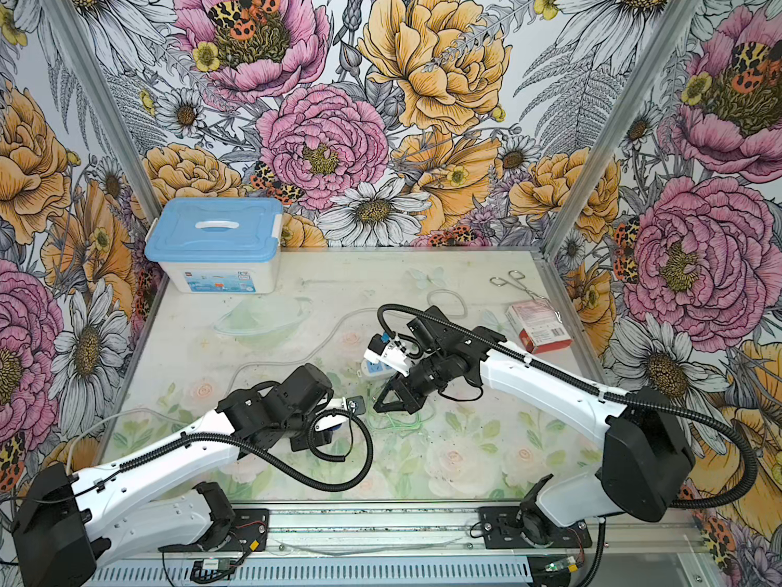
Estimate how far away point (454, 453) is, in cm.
84.8
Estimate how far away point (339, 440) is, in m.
0.865
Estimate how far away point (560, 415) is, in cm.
50.8
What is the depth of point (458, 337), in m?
0.673
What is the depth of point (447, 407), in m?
0.917
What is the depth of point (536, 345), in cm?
97.5
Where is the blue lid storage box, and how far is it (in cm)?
(206, 258), 99.0 cm
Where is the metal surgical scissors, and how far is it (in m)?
(517, 277), 1.171 m
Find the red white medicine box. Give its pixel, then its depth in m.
(539, 329), 1.002 m
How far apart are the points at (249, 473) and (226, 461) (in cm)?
33.7
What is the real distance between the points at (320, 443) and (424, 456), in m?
0.285
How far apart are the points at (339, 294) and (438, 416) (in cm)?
42.6
